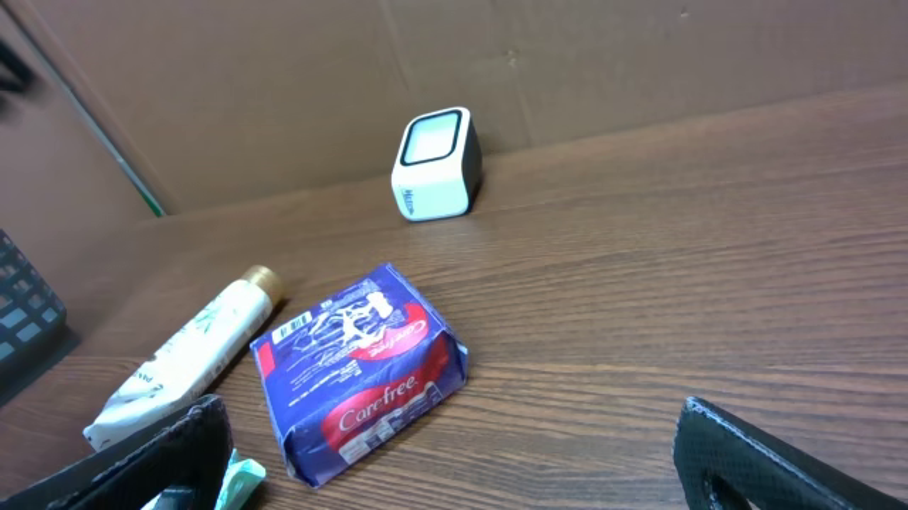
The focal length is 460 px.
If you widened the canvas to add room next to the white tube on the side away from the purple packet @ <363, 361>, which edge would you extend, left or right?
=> left
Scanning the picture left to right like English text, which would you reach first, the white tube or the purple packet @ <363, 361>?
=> the white tube
